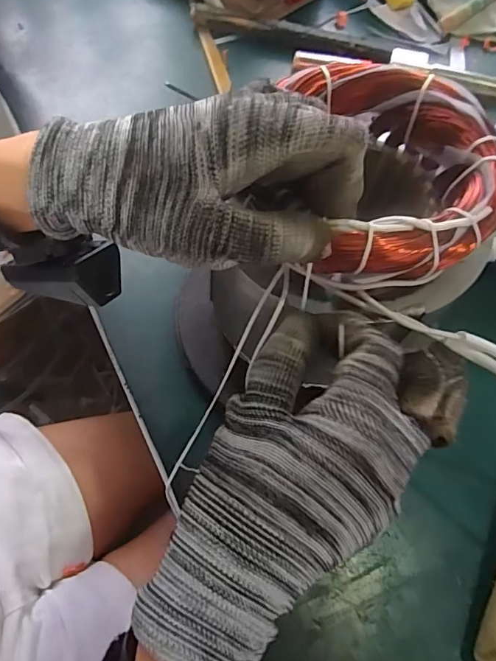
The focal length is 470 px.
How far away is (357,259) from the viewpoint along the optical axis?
21.0cm

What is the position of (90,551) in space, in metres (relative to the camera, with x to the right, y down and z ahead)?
(-0.167, 0.230, 0.479)

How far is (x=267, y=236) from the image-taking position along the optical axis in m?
0.188

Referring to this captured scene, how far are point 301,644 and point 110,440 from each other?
12.82 inches

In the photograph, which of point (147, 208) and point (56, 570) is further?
point (56, 570)

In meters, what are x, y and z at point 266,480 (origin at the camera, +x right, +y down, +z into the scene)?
(0.005, 0.053, 0.168)

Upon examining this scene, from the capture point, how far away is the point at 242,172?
181 millimetres

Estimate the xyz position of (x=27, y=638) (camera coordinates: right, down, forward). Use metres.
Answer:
(-0.188, 0.259, 0.382)

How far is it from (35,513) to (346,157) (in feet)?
1.414

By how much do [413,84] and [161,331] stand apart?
0.837 feet

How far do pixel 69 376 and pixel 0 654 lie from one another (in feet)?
2.559

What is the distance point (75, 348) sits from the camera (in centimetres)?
110.2

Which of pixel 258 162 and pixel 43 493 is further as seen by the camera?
pixel 43 493

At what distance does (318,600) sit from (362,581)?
0.031m

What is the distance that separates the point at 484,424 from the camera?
0.340m

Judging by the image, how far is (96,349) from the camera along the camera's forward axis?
1112 mm

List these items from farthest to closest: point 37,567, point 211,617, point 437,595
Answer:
1. point 37,567
2. point 437,595
3. point 211,617

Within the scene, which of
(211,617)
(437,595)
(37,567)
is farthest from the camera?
(37,567)

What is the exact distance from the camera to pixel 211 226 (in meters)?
0.180

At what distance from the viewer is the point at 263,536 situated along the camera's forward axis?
165mm

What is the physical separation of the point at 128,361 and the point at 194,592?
0.258 metres

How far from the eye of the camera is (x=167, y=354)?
401 mm

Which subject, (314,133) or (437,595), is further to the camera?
(437,595)
